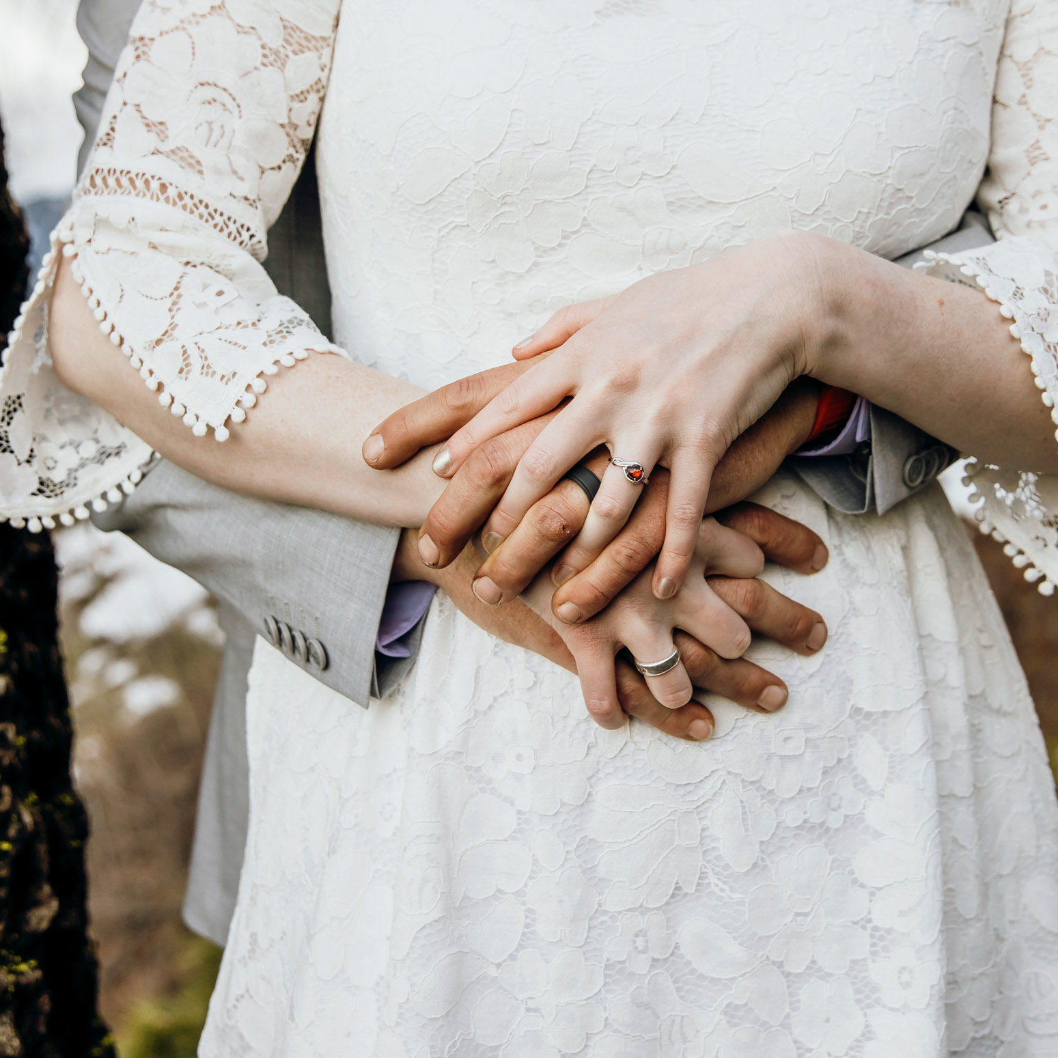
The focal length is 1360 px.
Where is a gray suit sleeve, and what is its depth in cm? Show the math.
Location: (271, 569)
Edge pixels: (137, 490), (375, 629)
Size in the image = √((375 - 137)² + (629 - 490)²) = 276 px
Actual size ≈ 13.5 cm
Distance = focal length × actual size / size in the image = 1360 × 13.5 / 276 = 66.5 cm
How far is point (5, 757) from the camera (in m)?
0.77
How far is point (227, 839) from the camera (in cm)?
90.2
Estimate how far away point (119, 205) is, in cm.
63.8
